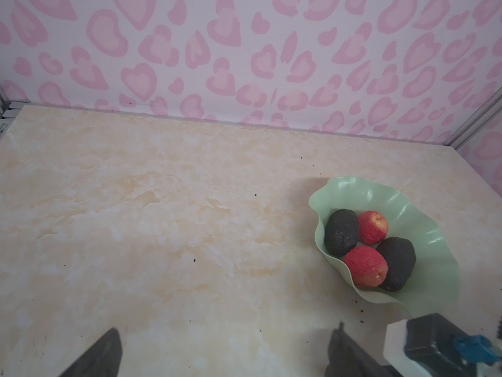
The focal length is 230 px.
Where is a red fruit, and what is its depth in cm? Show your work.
Position in the image: (365, 262)
Edge pixels: (351, 274), (383, 258)
Size in the image = sqrt((383 - 351)^2 + (274 - 258)^2) = 36 px
Physical size ≈ 4.9 cm
Depth = focal length * physical size / size in the image = 230 * 4.9 / 36 = 31.3 cm
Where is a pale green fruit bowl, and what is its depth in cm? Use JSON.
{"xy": [430, 291], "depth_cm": 33.8}
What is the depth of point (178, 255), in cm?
35.0
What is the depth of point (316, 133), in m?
0.607
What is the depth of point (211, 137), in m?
0.523
